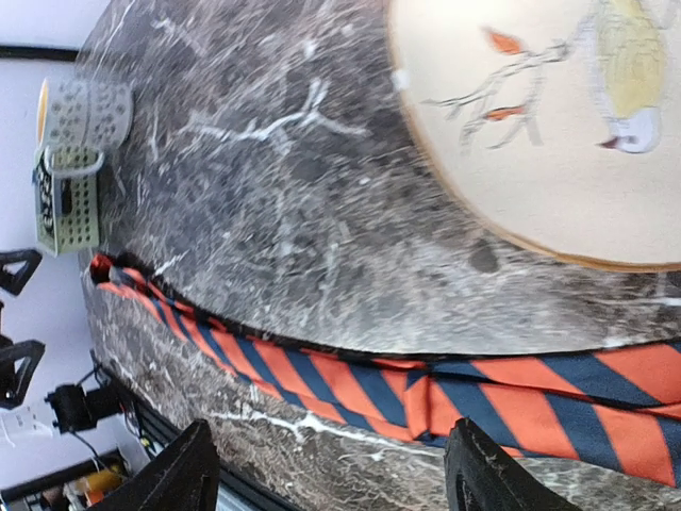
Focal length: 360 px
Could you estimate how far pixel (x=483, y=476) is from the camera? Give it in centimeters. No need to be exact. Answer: About 7 cm
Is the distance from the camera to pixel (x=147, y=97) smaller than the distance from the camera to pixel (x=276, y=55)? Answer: No
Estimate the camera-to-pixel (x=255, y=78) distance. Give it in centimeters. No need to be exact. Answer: About 25 cm
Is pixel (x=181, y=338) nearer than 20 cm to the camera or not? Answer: No
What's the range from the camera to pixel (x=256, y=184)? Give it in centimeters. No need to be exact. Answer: About 26 cm
